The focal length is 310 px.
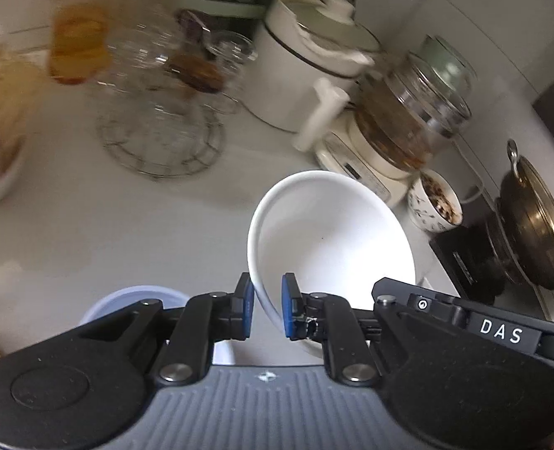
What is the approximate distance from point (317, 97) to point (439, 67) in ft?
0.699

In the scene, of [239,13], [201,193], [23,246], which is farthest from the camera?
[239,13]

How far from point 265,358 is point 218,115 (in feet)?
1.107

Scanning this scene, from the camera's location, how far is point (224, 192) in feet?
1.235

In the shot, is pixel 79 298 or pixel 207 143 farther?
pixel 207 143

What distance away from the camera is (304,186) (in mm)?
187

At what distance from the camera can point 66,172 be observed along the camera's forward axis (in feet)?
0.936

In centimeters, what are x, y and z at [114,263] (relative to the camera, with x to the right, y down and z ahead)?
(-15.6, 3.9, 27.2)

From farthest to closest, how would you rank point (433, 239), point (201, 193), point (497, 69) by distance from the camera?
point (497, 69)
point (433, 239)
point (201, 193)

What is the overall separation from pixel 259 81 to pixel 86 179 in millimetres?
279

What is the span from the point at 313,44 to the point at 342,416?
0.405 m

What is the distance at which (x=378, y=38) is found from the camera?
33.82 inches

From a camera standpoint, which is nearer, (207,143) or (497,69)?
(207,143)

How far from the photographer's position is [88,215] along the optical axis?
0.916 feet

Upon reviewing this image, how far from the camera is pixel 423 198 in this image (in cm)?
48.7

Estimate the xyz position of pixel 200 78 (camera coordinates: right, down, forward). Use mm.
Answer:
(-68, -131, 253)

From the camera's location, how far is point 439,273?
512 millimetres

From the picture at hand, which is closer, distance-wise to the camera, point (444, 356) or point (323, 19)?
point (444, 356)

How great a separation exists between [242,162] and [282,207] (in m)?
0.248

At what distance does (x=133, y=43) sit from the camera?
0.237 meters

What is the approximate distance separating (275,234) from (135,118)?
19.7cm

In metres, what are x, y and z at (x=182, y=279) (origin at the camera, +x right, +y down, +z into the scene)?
(-0.094, 0.055, 0.300)

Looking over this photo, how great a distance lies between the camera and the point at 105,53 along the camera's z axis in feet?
1.154
